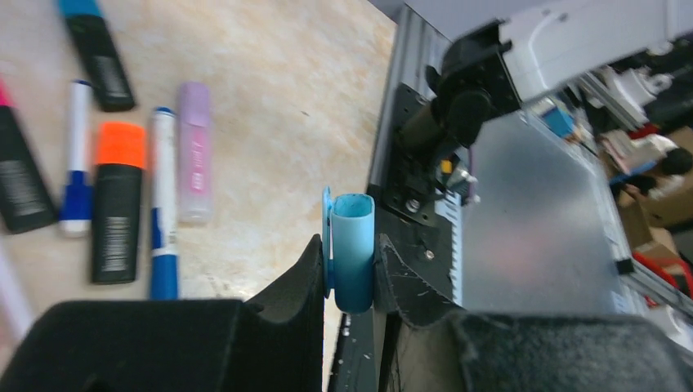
camera-to-light blue cap located at (353, 229) distance: 4 in
the point at (212, 49) depth from viewpoint: 13 in
nearer item, the point at (395, 238) vs the point at (323, 275): The point at (323, 275)
lens-to-point at (645, 232) distance: 103 in
the point at (583, 86) distance to camera: 42 in
viewer distance to the point at (605, 103): 44 in
Euclidean the light blue cap located at (353, 229)–the point at (395, 238): 10 in
